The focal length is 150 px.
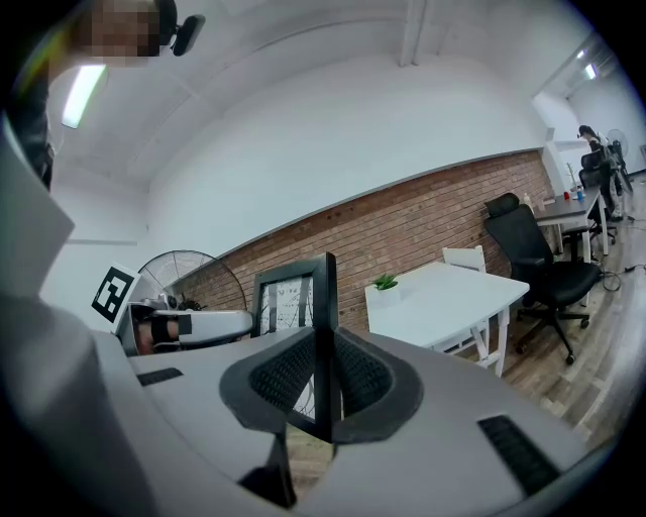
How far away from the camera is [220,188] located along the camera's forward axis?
47.75 inches

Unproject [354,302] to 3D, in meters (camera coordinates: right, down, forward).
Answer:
(0.247, 0.388, 1.212)

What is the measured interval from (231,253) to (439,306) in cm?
167.0

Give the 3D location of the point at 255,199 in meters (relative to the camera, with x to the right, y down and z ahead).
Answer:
(-0.572, -0.464, 1.170)

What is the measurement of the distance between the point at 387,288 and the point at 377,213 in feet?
2.26

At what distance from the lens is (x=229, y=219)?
1222mm

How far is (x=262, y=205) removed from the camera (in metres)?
1.17

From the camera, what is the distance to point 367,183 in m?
1.04

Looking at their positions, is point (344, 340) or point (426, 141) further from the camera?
point (426, 141)

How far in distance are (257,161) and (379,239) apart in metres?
1.23

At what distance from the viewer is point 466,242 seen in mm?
1034

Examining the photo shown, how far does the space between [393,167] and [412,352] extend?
1.27m

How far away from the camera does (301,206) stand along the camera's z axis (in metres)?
1.12

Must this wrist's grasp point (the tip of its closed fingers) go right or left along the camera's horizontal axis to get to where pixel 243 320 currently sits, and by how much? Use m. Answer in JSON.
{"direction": "left", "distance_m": 0.067}

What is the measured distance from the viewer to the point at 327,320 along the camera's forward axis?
0.366ft

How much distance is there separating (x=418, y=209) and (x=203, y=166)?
213.0cm

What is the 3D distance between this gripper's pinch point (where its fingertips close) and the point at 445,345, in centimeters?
48.3

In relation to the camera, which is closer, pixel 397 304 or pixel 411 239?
pixel 397 304

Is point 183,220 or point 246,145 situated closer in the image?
point 246,145

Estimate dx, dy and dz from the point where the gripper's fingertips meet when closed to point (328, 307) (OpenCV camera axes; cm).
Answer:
(1.0, -1.2, 0.9)

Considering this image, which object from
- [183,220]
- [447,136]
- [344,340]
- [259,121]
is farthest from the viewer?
[183,220]

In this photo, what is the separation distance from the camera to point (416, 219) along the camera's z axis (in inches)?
43.78

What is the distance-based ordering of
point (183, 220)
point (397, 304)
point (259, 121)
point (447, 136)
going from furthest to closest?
point (183, 220) → point (259, 121) → point (447, 136) → point (397, 304)

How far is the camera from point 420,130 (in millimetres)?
942

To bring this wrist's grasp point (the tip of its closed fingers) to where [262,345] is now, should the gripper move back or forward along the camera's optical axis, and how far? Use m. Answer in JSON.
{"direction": "back", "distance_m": 0.029}

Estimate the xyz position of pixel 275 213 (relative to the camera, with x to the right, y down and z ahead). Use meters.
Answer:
(-0.392, -0.329, 1.156)

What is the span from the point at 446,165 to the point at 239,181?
1749 millimetres
